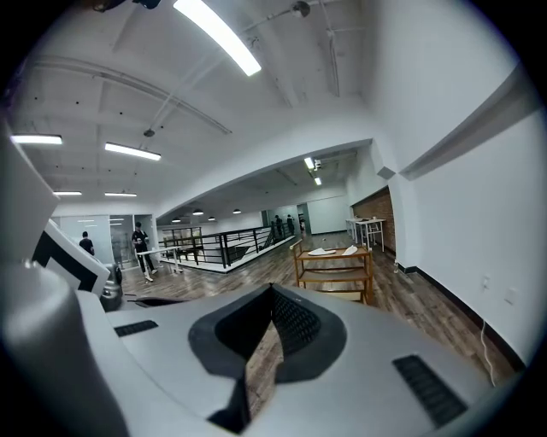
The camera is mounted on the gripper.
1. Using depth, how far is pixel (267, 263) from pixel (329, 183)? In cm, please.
Around 459.9cm.
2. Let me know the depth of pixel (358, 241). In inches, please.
Close to 155.8in.
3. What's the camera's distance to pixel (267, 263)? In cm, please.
345.1cm.
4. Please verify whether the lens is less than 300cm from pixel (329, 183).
no
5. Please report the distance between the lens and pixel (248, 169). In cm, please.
The camera is 253.7cm from pixel (248, 169).
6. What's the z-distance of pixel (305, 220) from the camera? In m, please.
The depth is 5.883m.
